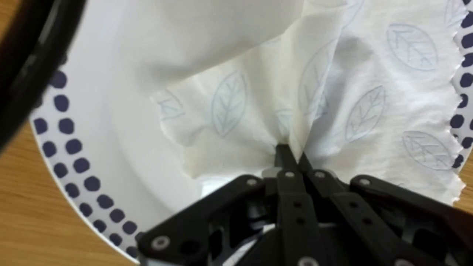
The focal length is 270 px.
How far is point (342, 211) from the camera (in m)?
0.094
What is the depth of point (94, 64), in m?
0.145
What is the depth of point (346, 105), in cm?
16.3
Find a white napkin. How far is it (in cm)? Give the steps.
Pixel: (347, 78)
Edges: (151, 98), (459, 101)
Span in pixels = sqrt((459 - 151)^2 + (101 - 98)^2) = 308 px
Actual span ≈ 18.6 cm
Depth = focal length * actual span / span in pixels = 270 * 18.6 / 308 = 16.3 cm
